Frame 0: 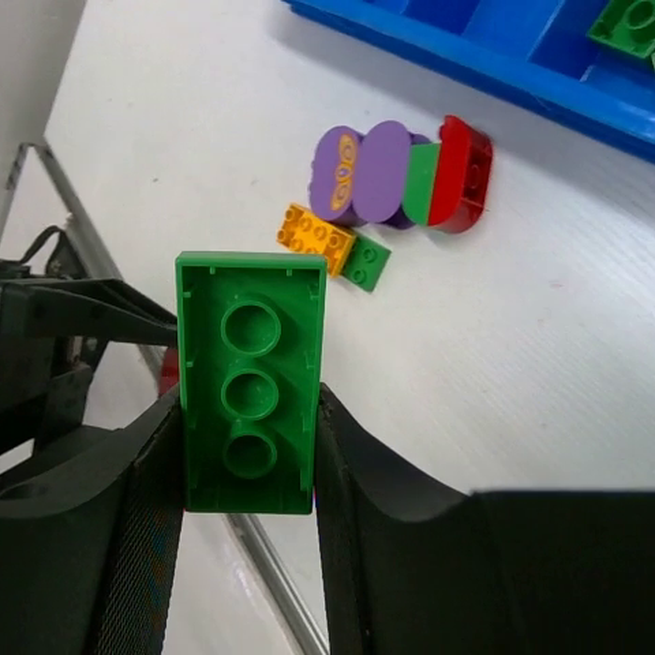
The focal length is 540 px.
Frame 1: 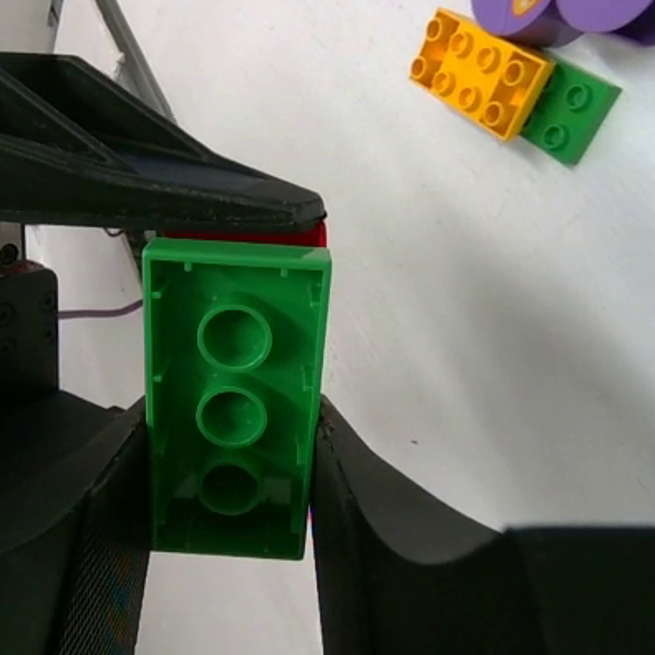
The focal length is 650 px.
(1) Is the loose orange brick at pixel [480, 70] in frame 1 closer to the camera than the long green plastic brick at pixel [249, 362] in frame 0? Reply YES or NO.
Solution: NO
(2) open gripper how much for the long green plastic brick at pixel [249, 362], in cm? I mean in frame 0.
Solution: 3.2
